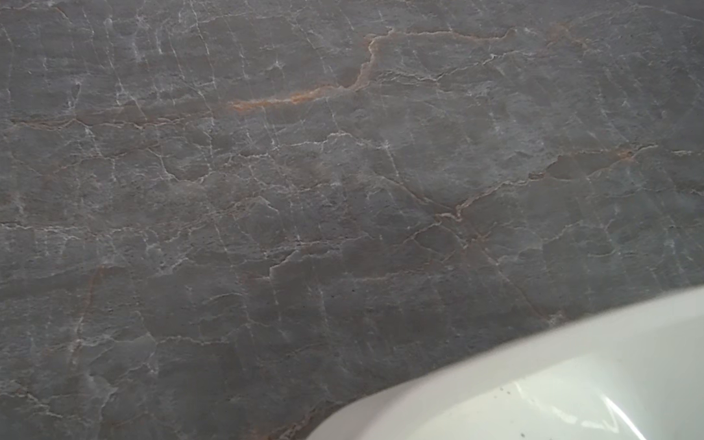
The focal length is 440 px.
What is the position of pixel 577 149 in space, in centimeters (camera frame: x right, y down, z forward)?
(13.1, -3.7, 29.3)

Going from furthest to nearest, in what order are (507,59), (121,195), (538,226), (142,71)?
(507,59) > (538,226) > (142,71) > (121,195)

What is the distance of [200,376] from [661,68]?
0.36m

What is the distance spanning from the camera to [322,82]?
26.7 centimetres

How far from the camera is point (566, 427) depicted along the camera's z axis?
6.49 inches

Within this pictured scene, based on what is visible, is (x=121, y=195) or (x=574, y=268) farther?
(x=574, y=268)

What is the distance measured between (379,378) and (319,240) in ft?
0.22

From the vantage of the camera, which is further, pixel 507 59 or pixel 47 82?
pixel 507 59

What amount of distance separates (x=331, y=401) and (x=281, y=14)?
22.1 cm

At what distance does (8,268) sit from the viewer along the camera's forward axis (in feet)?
0.56

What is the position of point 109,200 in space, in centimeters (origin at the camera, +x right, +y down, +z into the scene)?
(-11.8, -0.9, 19.7)

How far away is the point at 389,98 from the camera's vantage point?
0.897 ft

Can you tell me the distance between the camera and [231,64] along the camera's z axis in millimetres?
255

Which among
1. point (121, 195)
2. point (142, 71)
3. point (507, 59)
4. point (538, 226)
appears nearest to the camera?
point (121, 195)

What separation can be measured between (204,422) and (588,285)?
0.20 meters

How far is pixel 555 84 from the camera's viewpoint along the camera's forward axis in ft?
1.04

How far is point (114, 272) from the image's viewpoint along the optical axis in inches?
7.17

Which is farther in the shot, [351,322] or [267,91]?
[267,91]

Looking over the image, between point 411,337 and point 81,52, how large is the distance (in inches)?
8.97

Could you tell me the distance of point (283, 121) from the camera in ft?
0.81

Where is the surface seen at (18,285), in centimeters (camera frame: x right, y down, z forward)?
(-14.5, 2.6, 16.8)

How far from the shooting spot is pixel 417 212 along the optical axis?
241mm

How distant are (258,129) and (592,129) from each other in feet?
0.68
